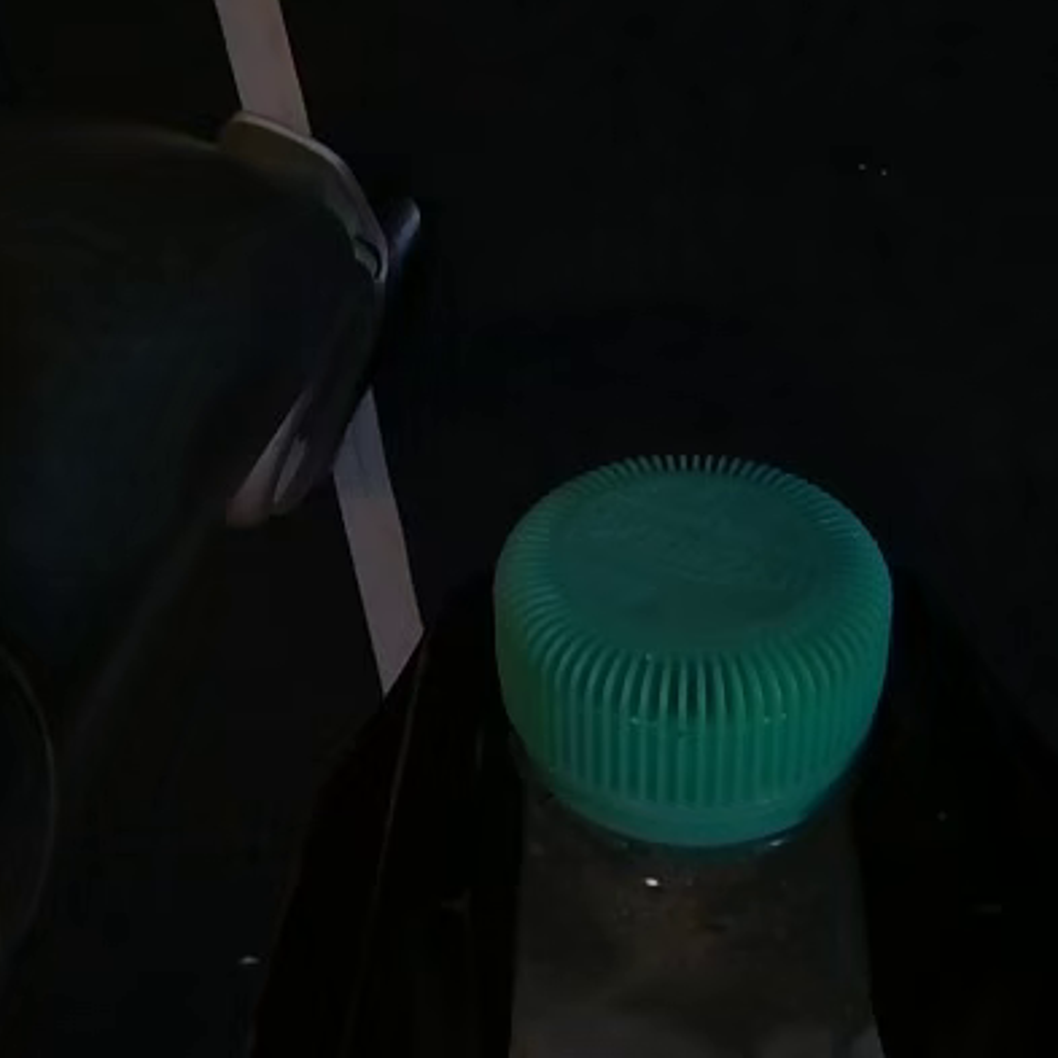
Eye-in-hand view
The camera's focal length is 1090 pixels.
Does the green ribbed cap at (693, 607) stretch wider than 12 millimetres?
yes
depth from camera for the green ribbed cap at (693, 607)
Spell it out.
seventy millimetres
